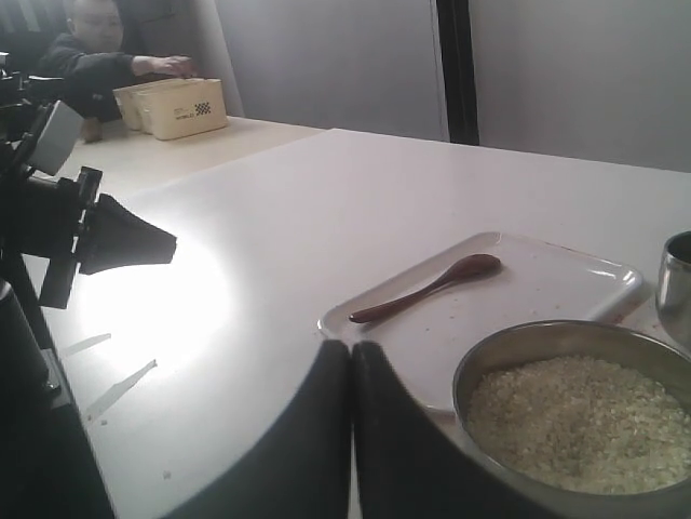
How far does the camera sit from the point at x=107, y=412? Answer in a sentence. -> Along the camera's viewing axis, the point at x=107, y=412 is 45.8 cm out.
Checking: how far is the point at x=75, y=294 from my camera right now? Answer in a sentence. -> The z-distance from the camera to the point at x=75, y=294 is 69.7 cm.
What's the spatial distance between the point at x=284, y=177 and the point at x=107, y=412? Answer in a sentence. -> The point at x=284, y=177 and the point at x=107, y=412 are 66.6 cm apart.
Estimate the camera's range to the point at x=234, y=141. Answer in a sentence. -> The z-distance from the camera to the point at x=234, y=141 is 153.3 cm.
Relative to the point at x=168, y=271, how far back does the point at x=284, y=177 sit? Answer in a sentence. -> From the camera, the point at x=284, y=177 is more distant than the point at x=168, y=271 by 34.7 cm.
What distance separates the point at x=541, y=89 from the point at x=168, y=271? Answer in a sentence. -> As the crow flies, the point at x=541, y=89 to the point at x=168, y=271 is 99.0 cm.
